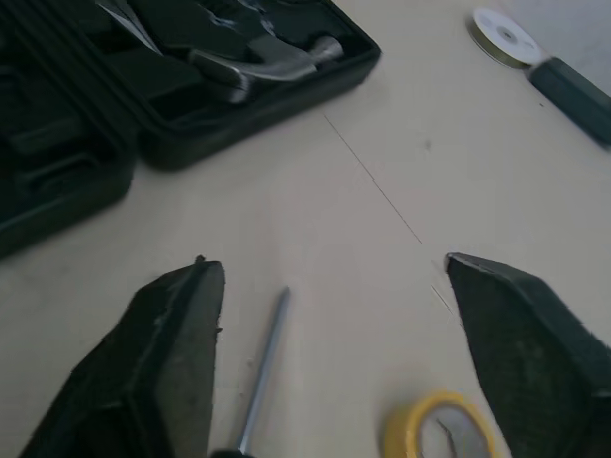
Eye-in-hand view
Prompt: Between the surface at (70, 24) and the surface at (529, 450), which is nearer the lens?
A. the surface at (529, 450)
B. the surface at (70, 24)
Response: A.

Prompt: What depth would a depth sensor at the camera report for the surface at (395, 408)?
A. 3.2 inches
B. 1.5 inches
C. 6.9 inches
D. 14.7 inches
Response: C.

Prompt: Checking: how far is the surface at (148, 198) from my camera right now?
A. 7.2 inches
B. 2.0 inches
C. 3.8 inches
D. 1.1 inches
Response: A.

